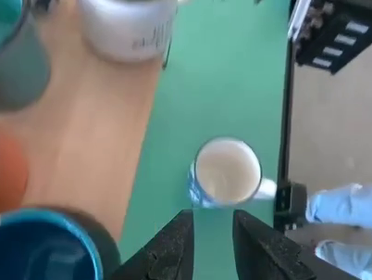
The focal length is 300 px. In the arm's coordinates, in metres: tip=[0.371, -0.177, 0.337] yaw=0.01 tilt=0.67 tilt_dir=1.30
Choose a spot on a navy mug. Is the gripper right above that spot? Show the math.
Navy mug: at (27, 255)
Going straight down, the gripper lands at: (145, 250)
Error right in the picture ≈ -0.107 m
Error up in the picture ≈ -0.009 m
Picture right, in the arm's axes = (cos(yaw), sin(yaw)) = (cos(0.01), sin(0.01)) = (1.000, 0.010)
Picture up, in the arm's axes = (-sin(yaw), cos(yaw)) = (-0.010, 1.000)
Move = error right × picture right + error up × picture up = -0.107 × (1.000, 0.010) + (-0.009) × (-0.010, 1.000) = (-0.107, -0.010) m
Target = tip + move = (0.371, -0.177) + (-0.107, -0.010) = (0.264, -0.187) m
Length of the move = √((-0.107)² + (-0.010)²) = 0.107 m
Lined up (within 0.02 m)? 0.107 ≥ 0.02, so no
